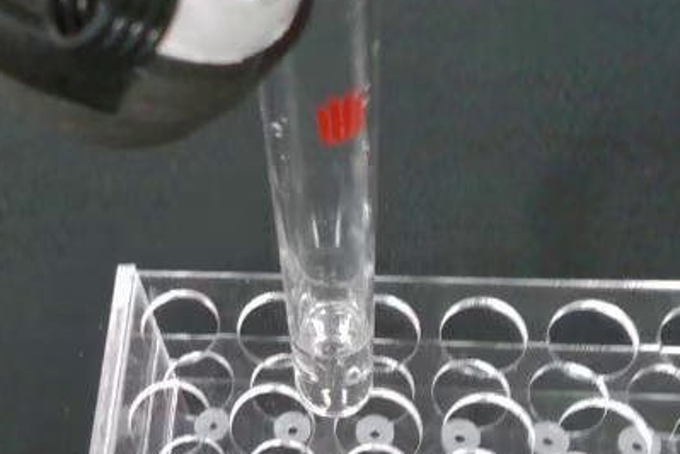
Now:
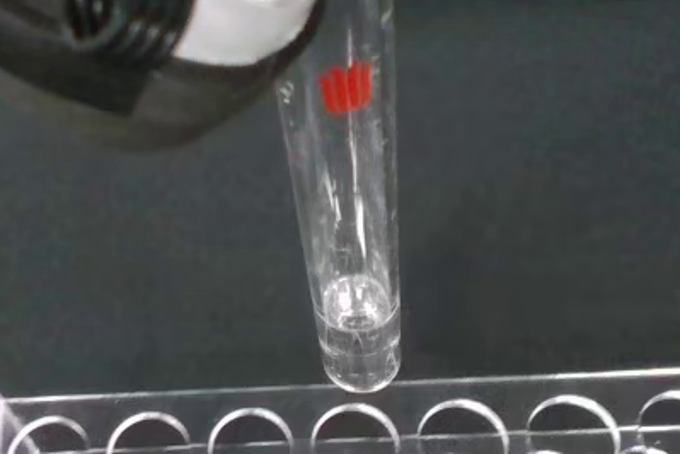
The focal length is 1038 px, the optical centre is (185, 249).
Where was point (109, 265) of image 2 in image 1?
[228, 169]
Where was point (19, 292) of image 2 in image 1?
[138, 190]
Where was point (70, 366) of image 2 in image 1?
[186, 262]
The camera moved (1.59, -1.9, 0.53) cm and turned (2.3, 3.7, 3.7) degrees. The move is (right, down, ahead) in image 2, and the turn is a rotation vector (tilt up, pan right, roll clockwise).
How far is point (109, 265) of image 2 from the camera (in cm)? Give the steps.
Match in image 1: (228, 169)
Lens distortion: small
Without the rotation = (228, 169) rotated by (-2.3, -3.7, -3.7) degrees = (157, 210)
Parallax in y = 210 - 265 = -55 px
Pixels from centre = 210 - 249 = -39 px
Depth = (focal length × move down - pixels from centre × move ahead) / parallax = (1038 × (-1.9) - (-39) × 0.53) / (-55) = (-1972.2 - (-20.67)) / (-55) = -1951.53 / (-55) = 35.5 cm
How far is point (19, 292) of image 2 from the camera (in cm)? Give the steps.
Match in image 1: (138, 190)
Lens distortion: small
Without the rotation = (138, 190) rotated by (-2.3, -3.7, -3.7) degrees = (68, 237)
Parallax in y = 237 - 292 = -55 px
Pixels from centre = 237 - 249 = -12 px
Depth = (focal length × move down - pixels from centre × move ahead) / parallax = (1038 × (-1.9) - (-12) × 0.53) / (-55) = (-1972.2 - (-6.36)) / (-55) = -1965.84 / (-55) = 35.7 cm
